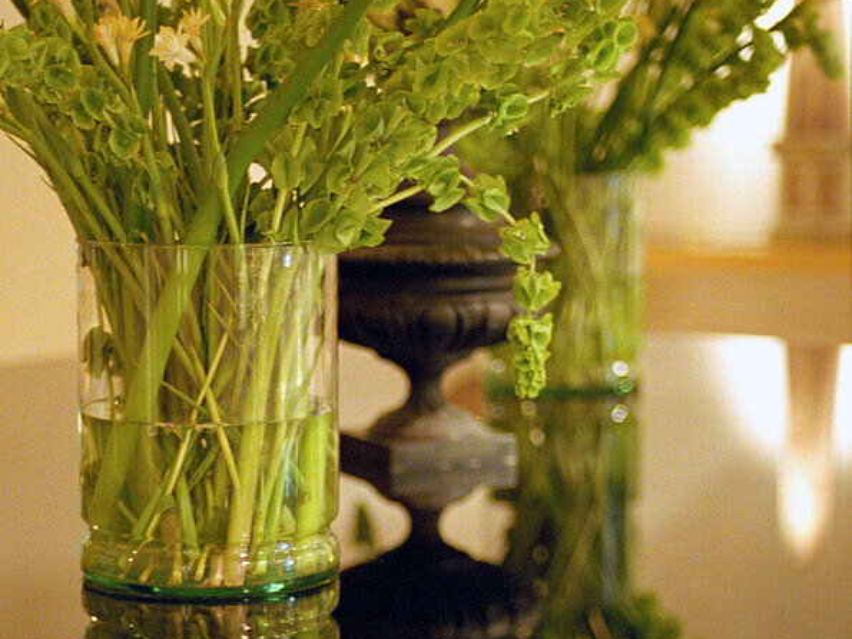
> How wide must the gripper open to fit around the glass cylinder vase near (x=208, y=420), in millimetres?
Approximately 189 millimetres.
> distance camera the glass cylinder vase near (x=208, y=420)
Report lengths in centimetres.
I'd say 186.5 centimetres.
